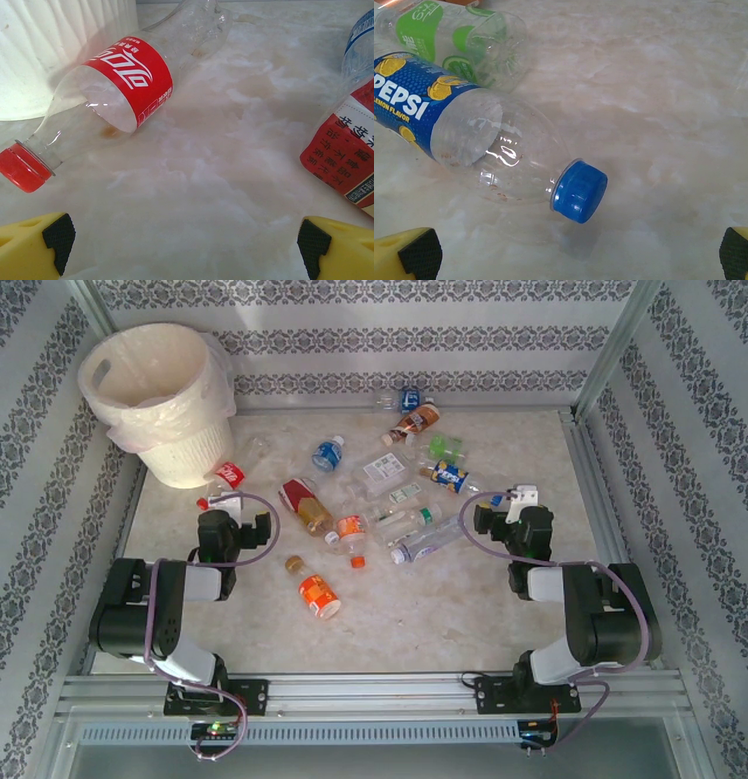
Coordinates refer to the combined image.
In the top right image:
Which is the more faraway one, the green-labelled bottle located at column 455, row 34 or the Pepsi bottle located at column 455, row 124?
The green-labelled bottle

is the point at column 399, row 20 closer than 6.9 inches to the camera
Nope

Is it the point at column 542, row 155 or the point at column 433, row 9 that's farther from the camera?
The point at column 433, row 9

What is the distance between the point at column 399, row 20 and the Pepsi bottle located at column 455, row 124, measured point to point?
~5.5 inches

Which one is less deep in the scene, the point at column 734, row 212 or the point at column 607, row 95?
The point at column 734, row 212

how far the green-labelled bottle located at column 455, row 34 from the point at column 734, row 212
~9.2 inches

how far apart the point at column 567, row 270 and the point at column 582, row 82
~6.4 inches

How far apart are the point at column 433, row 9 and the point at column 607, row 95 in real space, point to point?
~6.5 inches

